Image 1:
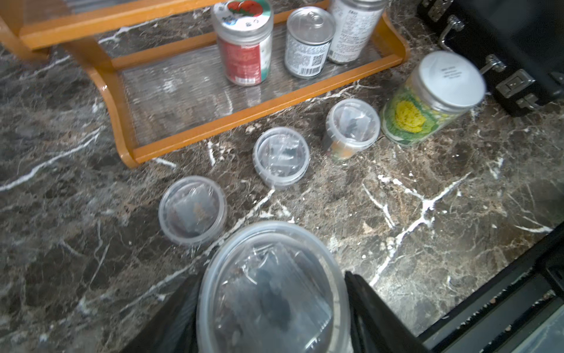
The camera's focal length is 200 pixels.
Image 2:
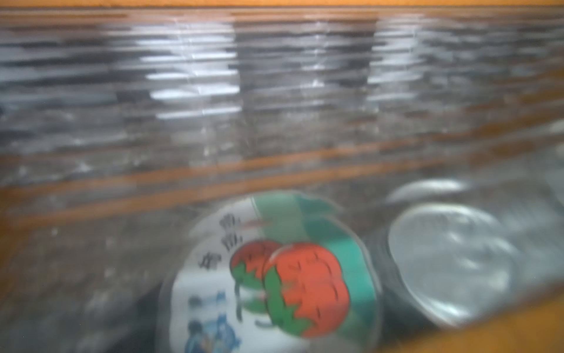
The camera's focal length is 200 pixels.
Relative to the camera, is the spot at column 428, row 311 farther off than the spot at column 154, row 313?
yes
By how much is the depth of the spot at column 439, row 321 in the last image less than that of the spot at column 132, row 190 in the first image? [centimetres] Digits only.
16.6
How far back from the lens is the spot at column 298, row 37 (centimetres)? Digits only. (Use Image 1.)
29.0
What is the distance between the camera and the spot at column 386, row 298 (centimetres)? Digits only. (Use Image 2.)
8.0
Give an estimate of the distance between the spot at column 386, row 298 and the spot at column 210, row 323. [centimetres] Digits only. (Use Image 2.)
8.4
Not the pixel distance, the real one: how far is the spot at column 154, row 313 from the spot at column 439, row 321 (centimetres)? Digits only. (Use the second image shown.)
14.6
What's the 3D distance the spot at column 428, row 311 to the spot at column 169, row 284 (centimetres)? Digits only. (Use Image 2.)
16.0
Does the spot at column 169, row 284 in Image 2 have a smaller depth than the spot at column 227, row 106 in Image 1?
yes
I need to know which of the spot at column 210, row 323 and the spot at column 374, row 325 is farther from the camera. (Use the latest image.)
spot at column 374, row 325
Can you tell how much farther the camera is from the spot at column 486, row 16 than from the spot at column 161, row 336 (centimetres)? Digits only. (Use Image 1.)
29.7
